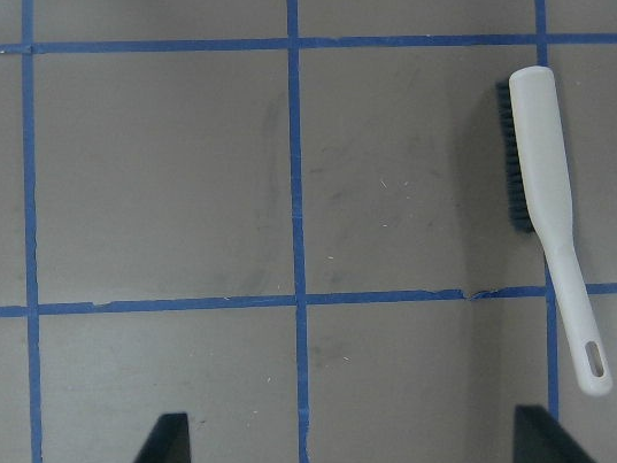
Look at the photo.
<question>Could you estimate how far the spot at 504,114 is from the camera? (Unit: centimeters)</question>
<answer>50.0 cm</answer>
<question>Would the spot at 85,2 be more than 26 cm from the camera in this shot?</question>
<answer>Yes</answer>
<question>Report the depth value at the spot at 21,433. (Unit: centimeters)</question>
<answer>48.4 cm</answer>
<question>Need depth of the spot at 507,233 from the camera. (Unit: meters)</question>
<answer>0.503 m</answer>
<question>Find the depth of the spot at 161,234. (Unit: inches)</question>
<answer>19.2 in</answer>
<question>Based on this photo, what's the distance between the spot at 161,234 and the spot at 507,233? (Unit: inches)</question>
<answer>12.7 in</answer>
